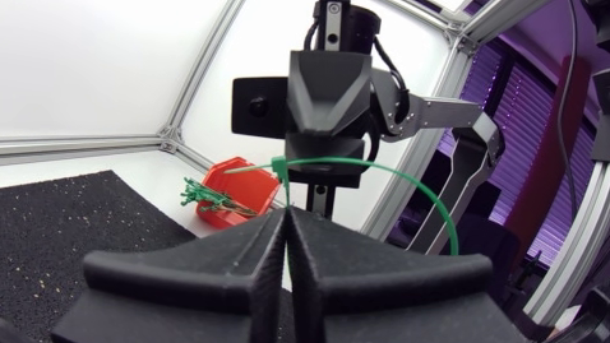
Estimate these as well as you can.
Depth estimate for pixel (147, 219), please. Use cm. Its depth is about 47.1 cm.
Say how far pixel (147, 219) is from pixel (457, 77). Use cm. I get 88.5 cm.
Let me check the distance from pixel (452, 200) to pixel (107, 92). Use cm. I'd say 76.9 cm.
How do pixel (91, 282) and pixel (457, 77) compare, which is closer to the camera? Pixel (91, 282) is closer.
Estimate, in the real 3D scene, the distance from pixel (91, 282) to pixel (179, 236). Use cm. Straight line: 49.9 cm.
Camera distance of pixel (107, 92)? Use cm. Depth: 56.2 cm.
Give me the depth of pixel (507, 55). Use cm. It's 211.2 cm away.
distance from camera to pixel (179, 236)? Use cm. The depth is 48.6 cm.
